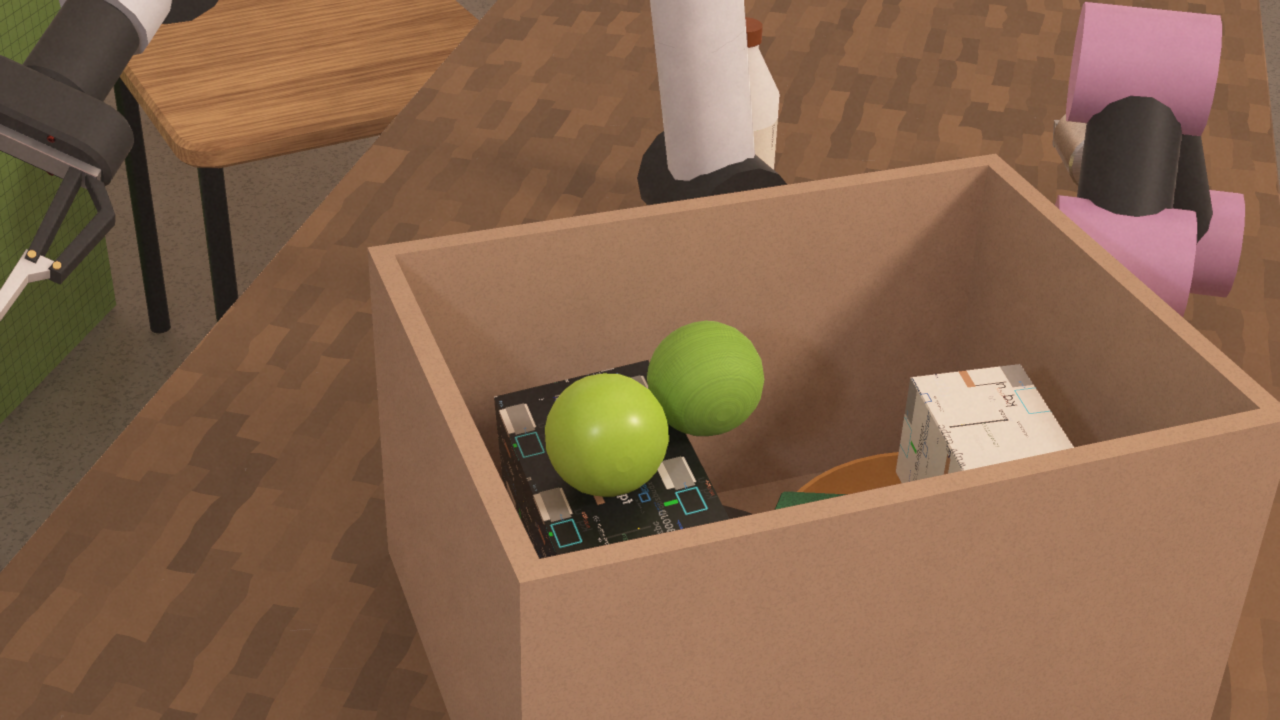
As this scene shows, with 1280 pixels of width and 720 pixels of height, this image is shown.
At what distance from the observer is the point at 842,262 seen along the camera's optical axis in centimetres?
108.6

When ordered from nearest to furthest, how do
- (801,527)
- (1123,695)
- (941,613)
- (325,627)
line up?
(801,527) → (941,613) → (1123,695) → (325,627)

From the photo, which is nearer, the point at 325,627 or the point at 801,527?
the point at 801,527

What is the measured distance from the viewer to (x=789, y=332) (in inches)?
43.36

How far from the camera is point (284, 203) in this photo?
8.980ft

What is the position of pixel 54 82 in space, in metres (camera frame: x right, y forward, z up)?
(-0.339, 1.012, 0.161)

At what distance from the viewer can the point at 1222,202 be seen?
1.24 m

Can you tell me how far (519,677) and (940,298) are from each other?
466 mm

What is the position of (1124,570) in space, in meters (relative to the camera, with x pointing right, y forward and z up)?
(0.244, 0.881, -0.106)

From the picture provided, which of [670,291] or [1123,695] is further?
[670,291]

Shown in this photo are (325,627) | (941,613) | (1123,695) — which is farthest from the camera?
(325,627)

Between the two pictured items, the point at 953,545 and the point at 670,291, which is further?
the point at 670,291

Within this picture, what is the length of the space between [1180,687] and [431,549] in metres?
0.41

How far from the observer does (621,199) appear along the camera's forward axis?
4.908 ft

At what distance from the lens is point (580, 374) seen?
1063mm

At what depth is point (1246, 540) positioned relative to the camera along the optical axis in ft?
2.96

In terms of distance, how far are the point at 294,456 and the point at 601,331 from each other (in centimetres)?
26.0

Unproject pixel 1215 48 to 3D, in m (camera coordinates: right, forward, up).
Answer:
(0.351, 1.065, 0.190)

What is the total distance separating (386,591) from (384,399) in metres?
0.13

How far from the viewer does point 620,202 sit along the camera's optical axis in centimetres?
149.2

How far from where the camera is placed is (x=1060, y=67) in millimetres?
1752

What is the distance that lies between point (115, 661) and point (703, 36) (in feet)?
1.68

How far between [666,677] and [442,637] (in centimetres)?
19.4
